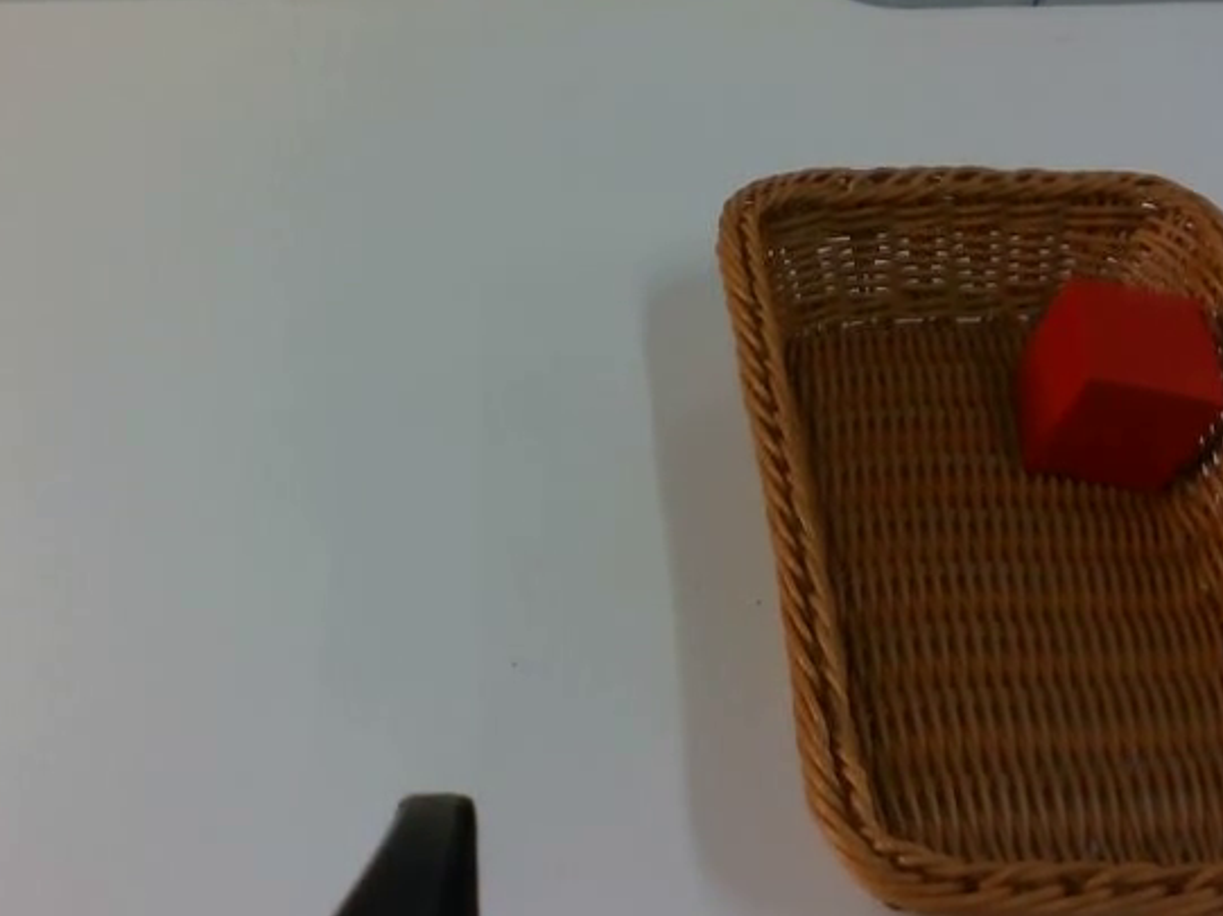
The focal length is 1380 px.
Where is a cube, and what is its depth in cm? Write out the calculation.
Location: (1120, 383)
Edge pixels: (1104, 486), (1142, 288)
Size in the image = √((1142 − 1104)² + (486 − 288)²) = 202 px
Actual size ≈ 6.8 cm
Depth = focal length × actual size ÷ size in the image = 1380 × 6.8 ÷ 202 = 46.5 cm
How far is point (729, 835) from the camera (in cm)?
42.1
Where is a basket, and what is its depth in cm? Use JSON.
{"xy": [785, 507], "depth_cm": 42.1}
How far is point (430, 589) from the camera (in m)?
0.480
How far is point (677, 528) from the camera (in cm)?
49.7
